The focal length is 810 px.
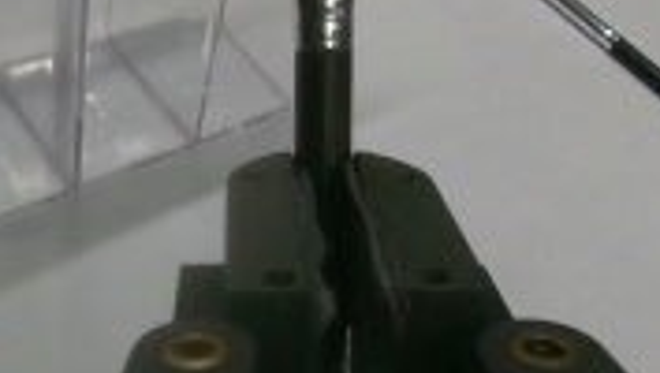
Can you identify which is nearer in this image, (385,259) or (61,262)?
(385,259)

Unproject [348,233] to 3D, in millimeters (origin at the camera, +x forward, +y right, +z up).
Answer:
(86, 2, -5)

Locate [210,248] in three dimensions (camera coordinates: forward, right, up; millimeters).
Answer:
(226, -34, -17)

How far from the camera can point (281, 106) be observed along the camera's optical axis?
26.6 centimetres

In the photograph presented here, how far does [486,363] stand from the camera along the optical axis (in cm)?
7.1

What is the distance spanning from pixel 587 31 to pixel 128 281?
230mm

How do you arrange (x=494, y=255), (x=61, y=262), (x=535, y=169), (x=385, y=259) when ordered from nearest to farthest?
(x=385, y=259)
(x=61, y=262)
(x=494, y=255)
(x=535, y=169)

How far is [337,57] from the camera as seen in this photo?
84mm

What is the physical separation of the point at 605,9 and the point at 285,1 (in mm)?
194

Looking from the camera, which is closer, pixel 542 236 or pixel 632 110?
pixel 542 236

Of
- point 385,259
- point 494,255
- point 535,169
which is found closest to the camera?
point 385,259

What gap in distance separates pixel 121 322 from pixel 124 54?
0.224 ft

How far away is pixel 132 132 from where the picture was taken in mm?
223

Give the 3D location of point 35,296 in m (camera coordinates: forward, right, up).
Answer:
(0.203, -0.076, -0.028)

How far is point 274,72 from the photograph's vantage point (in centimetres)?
25.0

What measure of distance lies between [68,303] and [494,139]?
15.8 cm

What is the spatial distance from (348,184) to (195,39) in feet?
0.446

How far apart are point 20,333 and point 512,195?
16.1 centimetres

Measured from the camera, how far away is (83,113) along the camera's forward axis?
20.3 cm

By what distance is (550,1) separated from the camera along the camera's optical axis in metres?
0.360

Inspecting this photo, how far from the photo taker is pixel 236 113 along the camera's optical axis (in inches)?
9.90

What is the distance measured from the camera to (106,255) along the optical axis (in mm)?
216
